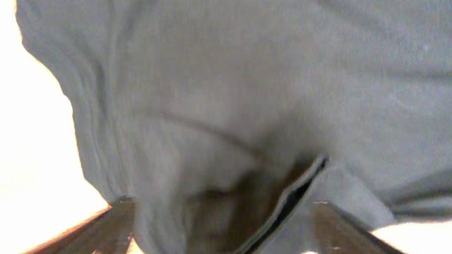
To center the dark fabric located at (222, 89) on the gripper's axis, what sideways and vertical motion is required? Report lengths in cm. Answer in a sentence.
Answer: Aiming the tool tip at the dark fabric located at (222, 89) without moving forward requires 0.4 cm to the left and 1.0 cm up.
Tell me the along-axis distance from the gripper's tips to the dark fabric located at (222, 89). Report lengths in cm. Answer in a sentence.
Answer: Looking down the gripper's axis, the fingertips are behind the dark fabric located at (222, 89) by 13.6 cm.
